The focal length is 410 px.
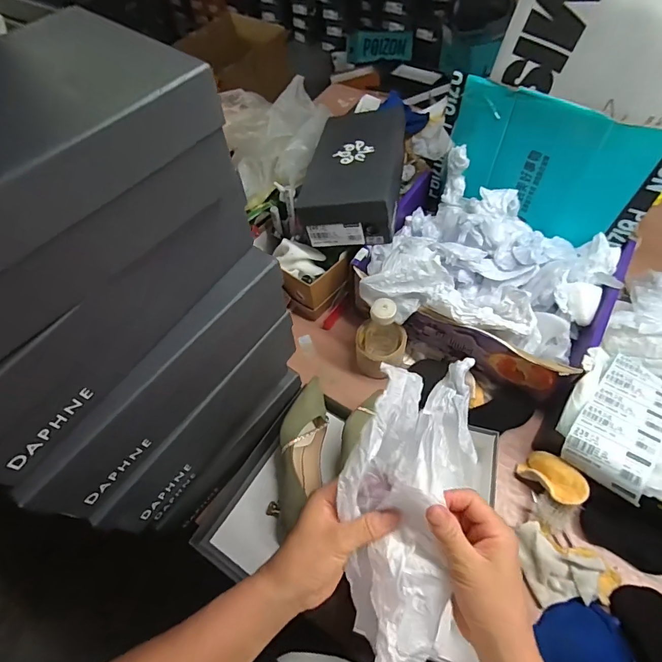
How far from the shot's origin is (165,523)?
56.8 cm

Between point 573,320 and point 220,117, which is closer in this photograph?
point 220,117

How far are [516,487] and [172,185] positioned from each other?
64.6 centimetres

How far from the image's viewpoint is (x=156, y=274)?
333mm

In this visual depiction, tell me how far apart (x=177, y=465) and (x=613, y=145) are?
2.431 ft

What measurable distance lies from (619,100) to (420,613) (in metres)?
0.666

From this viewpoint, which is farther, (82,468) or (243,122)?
(243,122)

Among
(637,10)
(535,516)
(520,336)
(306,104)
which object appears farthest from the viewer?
(306,104)

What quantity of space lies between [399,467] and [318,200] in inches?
19.02

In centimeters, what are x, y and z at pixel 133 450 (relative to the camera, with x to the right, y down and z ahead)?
(-19.0, 11.4, 39.1)

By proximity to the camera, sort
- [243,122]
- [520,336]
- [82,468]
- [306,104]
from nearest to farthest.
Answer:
[82,468] → [520,336] → [306,104] → [243,122]

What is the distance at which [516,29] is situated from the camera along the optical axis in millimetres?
570

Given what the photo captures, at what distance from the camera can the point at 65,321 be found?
0.282 meters

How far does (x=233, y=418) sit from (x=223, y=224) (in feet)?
0.917

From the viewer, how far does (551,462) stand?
2.007 feet

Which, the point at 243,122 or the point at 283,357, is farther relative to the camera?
the point at 243,122

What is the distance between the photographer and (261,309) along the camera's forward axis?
44.3 centimetres

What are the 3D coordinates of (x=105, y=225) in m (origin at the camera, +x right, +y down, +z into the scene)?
(-0.146, -0.068, 0.263)

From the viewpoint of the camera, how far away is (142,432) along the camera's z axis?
38.9 cm

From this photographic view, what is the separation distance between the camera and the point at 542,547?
22.45 inches

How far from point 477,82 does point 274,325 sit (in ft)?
1.705

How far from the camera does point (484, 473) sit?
0.653 m

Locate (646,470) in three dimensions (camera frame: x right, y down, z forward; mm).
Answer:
(406, 179, 523)
